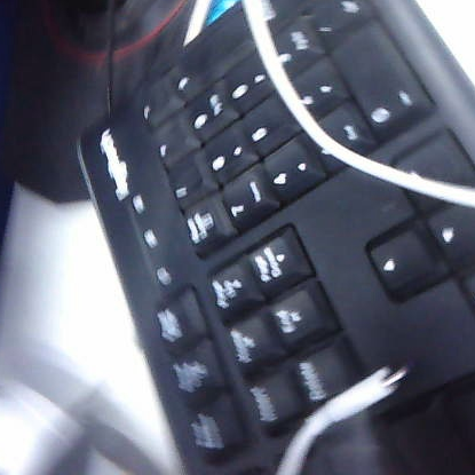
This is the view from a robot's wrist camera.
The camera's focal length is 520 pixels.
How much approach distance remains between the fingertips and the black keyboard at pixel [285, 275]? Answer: Approx. 7.2cm.
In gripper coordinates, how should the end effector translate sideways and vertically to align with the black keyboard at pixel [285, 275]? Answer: It's 1.3cm to the right and 2.4cm down in the gripper's frame.
